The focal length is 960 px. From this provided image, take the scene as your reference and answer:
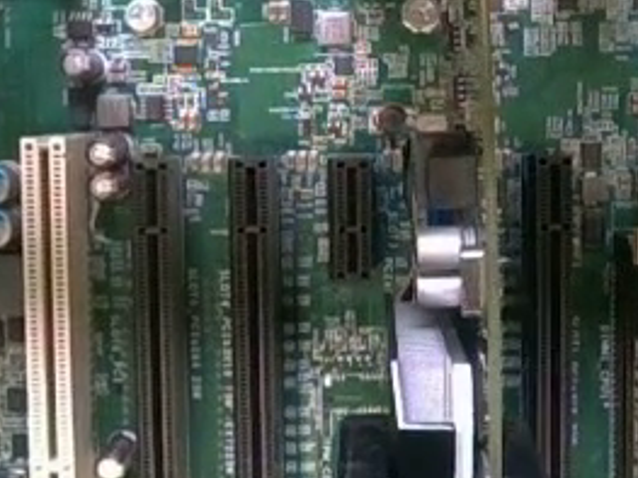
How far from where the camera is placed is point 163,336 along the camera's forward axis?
204 millimetres

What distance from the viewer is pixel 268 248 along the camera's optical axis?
19.9 centimetres

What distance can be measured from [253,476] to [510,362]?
5.9 cm

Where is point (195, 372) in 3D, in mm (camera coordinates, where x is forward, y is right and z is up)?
(209, -26, -28)

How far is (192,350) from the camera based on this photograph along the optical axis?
208 millimetres

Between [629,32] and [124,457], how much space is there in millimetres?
136

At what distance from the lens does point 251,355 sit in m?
0.205

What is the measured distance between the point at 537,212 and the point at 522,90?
0.084 feet

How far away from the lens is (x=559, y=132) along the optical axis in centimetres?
19.7

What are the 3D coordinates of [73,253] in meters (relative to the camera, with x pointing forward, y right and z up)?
(0.198, -0.049, -0.003)

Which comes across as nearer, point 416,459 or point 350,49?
point 416,459

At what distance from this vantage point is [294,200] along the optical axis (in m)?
0.203

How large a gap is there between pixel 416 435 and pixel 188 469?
0.293 ft

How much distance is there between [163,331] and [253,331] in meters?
0.019

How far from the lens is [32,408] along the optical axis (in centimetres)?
19.6

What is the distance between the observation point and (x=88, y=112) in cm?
20.3

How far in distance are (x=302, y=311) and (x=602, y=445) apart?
70 millimetres

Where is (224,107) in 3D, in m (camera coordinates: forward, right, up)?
(0.201, -0.020, 0.028)

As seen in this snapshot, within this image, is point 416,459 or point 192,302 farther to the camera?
point 192,302

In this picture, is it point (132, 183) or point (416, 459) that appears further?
point (132, 183)

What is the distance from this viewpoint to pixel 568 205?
193mm
